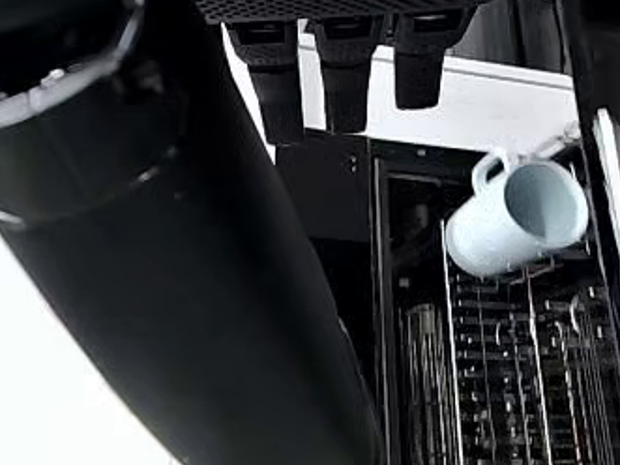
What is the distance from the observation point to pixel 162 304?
0.063m

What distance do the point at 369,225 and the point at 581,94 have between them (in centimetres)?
26.5

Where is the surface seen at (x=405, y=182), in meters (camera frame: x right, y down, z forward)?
(0.095, -0.051, 0.568)

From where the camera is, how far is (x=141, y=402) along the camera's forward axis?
7.4 cm

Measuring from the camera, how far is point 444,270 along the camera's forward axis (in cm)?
56.3

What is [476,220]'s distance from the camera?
499 mm

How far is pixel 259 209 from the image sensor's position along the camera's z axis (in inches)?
2.58

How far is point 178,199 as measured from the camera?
0.057 meters

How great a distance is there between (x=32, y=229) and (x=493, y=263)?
500mm

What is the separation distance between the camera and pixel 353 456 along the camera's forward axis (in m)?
0.090

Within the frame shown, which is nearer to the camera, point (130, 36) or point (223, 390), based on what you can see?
point (130, 36)

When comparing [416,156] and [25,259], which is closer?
[25,259]

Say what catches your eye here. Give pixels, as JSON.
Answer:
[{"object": "mug", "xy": [517, 216]}]

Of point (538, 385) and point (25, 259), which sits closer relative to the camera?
point (25, 259)

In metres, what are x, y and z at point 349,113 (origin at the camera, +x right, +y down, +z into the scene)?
(0.012, -0.038, 0.177)

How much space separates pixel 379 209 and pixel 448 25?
0.427 meters

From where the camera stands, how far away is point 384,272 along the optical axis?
0.535 meters
